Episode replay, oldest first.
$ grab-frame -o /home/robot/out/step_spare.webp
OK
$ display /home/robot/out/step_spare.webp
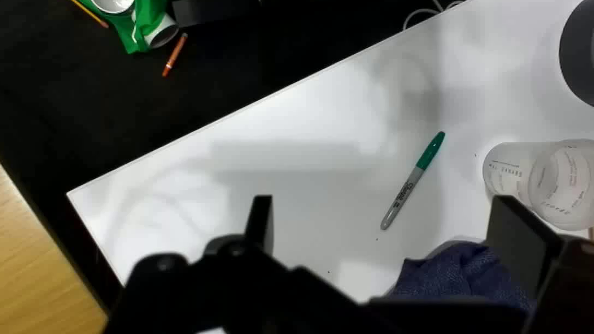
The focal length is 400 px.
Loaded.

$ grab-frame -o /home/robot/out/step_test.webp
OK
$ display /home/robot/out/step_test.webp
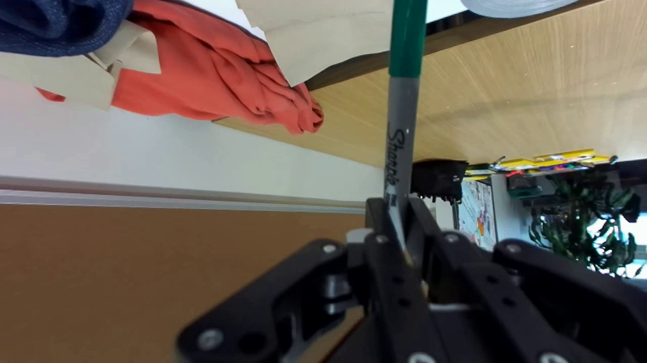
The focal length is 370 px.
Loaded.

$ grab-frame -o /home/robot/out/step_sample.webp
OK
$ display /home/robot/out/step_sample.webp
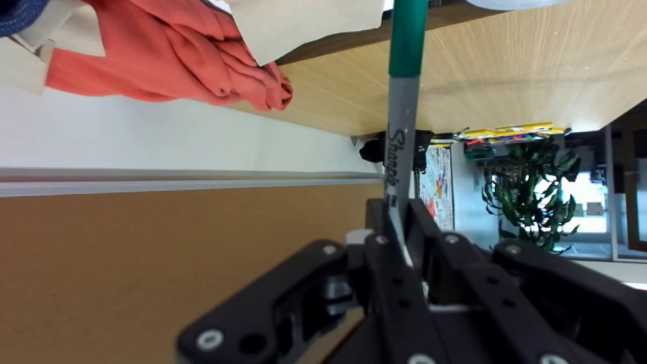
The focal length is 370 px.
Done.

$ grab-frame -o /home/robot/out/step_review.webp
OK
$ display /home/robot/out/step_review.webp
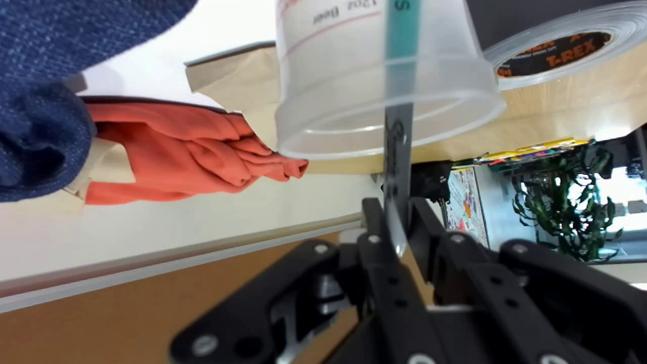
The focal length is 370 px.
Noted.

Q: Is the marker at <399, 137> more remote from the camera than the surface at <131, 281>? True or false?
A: False
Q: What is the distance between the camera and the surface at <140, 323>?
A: Roughly 0.655 m from the viewpoint.
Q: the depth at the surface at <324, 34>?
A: Around 0.129 m.
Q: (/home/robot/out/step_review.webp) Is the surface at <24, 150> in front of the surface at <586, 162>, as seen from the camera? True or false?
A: True
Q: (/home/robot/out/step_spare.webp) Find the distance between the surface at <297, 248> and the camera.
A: It's roughly 0.474 m from the lens.
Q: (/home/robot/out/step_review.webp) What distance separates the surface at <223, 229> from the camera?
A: Roughly 0.862 m.
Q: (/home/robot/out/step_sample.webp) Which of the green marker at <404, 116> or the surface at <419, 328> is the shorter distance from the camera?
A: the surface at <419, 328>
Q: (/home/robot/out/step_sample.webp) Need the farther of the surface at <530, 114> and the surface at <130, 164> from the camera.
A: It would be the surface at <530, 114>.
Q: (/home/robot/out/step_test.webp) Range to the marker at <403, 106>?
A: About 0.144 m from the camera.
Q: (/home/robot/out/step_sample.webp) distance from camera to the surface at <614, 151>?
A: Somewhere near 4.894 m.
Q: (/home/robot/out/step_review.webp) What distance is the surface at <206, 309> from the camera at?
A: It's roughly 0.775 m from the lens.
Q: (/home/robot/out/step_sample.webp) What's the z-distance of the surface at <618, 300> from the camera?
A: It's roughly 0.096 m from the lens.
